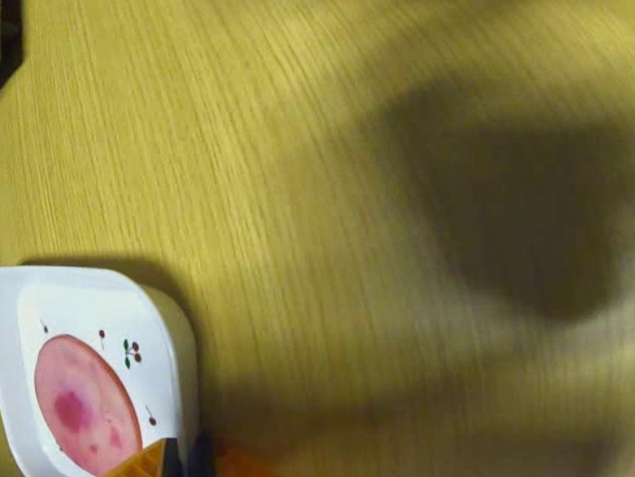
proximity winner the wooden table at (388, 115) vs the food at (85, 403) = wooden table
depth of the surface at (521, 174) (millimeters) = 109
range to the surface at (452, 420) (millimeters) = 117
